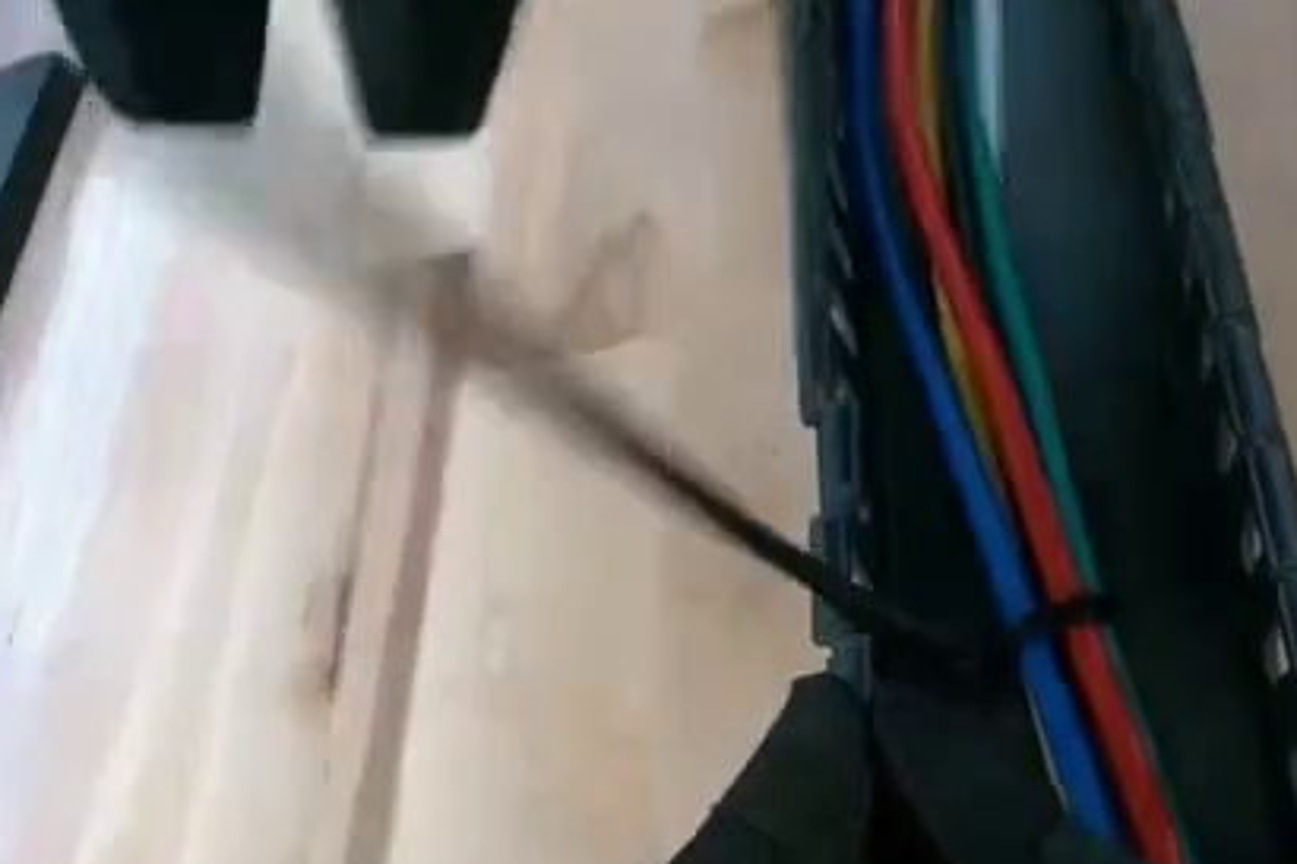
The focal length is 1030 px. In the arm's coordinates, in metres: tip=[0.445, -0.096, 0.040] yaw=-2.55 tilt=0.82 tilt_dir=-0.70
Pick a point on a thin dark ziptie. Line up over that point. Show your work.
Thin dark ziptie: pixel (1029, 621)
Spot straight below the gripper: (938, 805)
Offset right in the image ≈ 0.016 m
Offset up in the image ≈ 0.017 m
Image right, in the arm's axes = (cos(yaw), sin(yaw)) = (cos(-2.55), sin(-2.55)) = (-0.830, -0.558)
Image up, in the arm's axes = (-sin(yaw), cos(yaw)) = (0.558, -0.830)
Move = offset right * image right + offset up * image up = 0.016 * (-0.830, -0.558) + 0.017 * (0.558, -0.830) = (-0.004, -0.023) m
New position = tip + move = (0.445, -0.096) + (-0.004, -0.023) = (0.441, -0.119) m
Length of the move = sqrt((-0.004)^2 + (-0.023)^2) = 0.023 m
Lined up before the move (within 0.02 m)? 0.023 >= 0.02, so no
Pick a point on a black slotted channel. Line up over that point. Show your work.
Black slotted channel: pixel (1232, 450)
Spot straight below the gripper: (938, 805)
Offset right in the image ≈ 0.045 m
Offset up in the image ≈ 0.040 m
Image right, in the arm's axes = (cos(yaw), sin(yaw)) = (cos(-2.55), sin(-2.55)) = (-0.830, -0.558)
Image up, in the arm's axes = (-sin(yaw), cos(yaw)) = (0.558, -0.830)
Move = offset right * image right + offset up * image up = 0.045 * (-0.830, -0.558) + 0.040 * (0.558, -0.830) = (-0.015, -0.058) m
New position = tip + move = (0.445, -0.096) + (-0.015, -0.058) = (0.430, -0.154) m
Length of the move = sqrt((-0.015)^2 + (-0.058)^2) = 0.060 m
Lined up before the move (within 0.02 m)? 0.060 >= 0.02, so no
